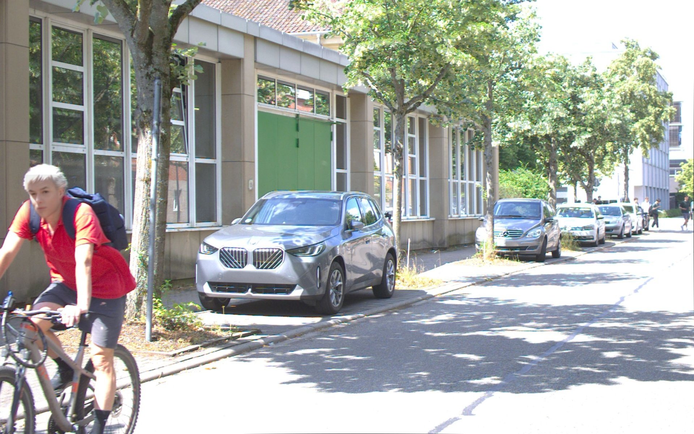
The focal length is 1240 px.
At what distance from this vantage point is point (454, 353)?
41.0 ft

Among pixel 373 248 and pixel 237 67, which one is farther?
pixel 237 67

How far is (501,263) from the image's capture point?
29.2 metres

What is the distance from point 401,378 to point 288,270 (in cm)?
532

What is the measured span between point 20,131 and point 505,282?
10.9 m

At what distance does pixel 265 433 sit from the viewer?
8328 mm

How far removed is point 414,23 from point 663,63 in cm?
4071

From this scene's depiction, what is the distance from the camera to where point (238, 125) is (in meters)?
23.1

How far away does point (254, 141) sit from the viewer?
907 inches

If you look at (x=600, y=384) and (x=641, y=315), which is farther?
(x=641, y=315)

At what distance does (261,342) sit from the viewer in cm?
1332

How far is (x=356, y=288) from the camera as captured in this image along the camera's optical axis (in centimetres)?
1705

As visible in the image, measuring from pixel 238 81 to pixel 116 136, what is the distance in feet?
14.1

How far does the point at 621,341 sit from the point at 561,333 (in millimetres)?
906

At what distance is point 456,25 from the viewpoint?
24053mm

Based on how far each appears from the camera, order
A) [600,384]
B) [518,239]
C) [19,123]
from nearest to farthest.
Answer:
[600,384], [19,123], [518,239]

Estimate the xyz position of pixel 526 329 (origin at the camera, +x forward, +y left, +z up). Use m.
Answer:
(14.74, -2.17, -1.38)

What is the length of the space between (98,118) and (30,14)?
2833 millimetres

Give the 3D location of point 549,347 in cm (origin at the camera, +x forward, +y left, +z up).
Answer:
(1291, -213, -139)

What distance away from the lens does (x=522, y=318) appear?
1630cm

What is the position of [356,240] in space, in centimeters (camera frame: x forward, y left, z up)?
(1715, -16, -38)

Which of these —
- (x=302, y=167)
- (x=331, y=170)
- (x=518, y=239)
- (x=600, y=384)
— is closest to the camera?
(x=600, y=384)

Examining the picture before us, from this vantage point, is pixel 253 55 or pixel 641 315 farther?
pixel 253 55
